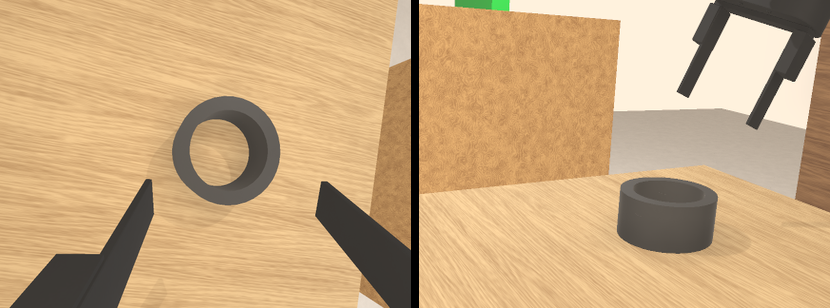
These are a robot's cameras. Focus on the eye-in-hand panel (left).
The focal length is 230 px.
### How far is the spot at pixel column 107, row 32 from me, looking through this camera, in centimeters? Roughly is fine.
It's 24 centimeters away.

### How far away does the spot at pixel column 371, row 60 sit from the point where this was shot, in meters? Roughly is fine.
Depth: 0.31 meters.

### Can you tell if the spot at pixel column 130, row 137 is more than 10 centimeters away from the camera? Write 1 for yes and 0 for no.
1

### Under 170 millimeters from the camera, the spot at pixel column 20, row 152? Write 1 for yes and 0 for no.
0

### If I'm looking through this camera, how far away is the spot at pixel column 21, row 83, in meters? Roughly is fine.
About 0.23 meters.

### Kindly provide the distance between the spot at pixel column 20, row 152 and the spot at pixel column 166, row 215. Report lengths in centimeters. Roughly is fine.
Looks like 16 centimeters.

